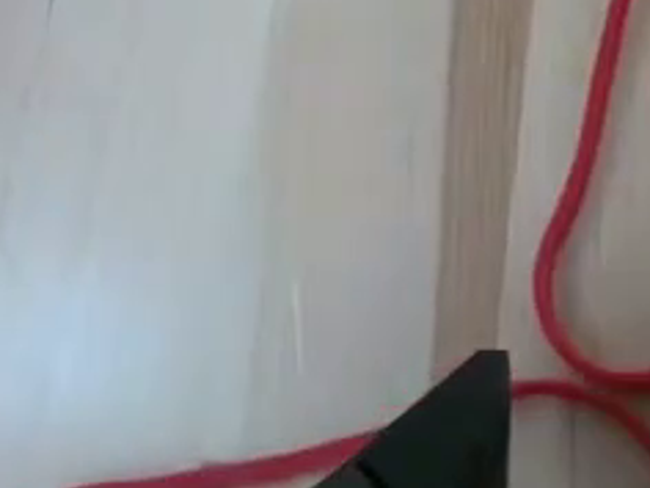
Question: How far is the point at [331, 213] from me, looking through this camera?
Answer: The camera sees the point at [331, 213] at a depth of 134 millimeters.

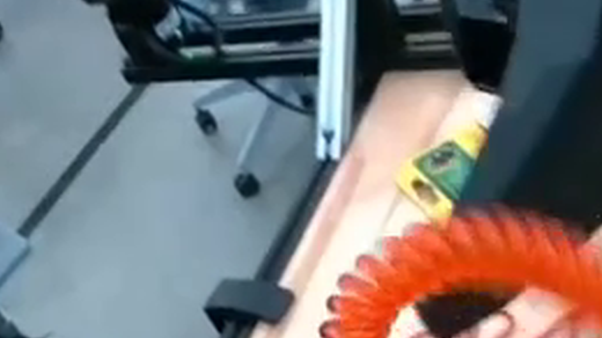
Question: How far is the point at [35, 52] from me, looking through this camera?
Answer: The camera sees the point at [35, 52] at a depth of 3112 millimeters.

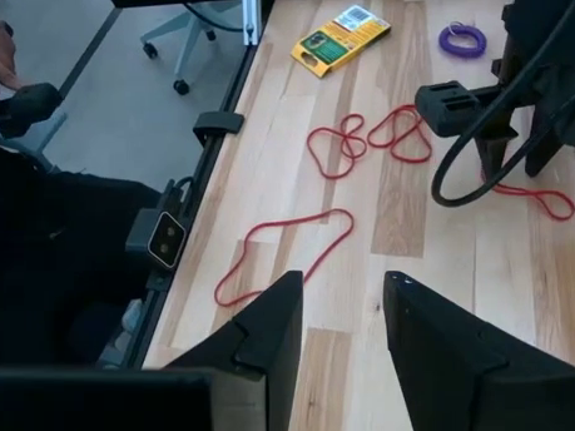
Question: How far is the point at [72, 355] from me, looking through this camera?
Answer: The camera sees the point at [72, 355] at a depth of 669 millimeters.

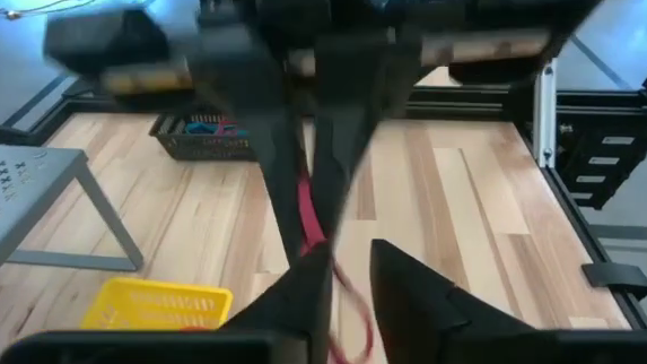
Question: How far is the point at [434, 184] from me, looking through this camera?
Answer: The camera sees the point at [434, 184] at a depth of 480 millimeters.

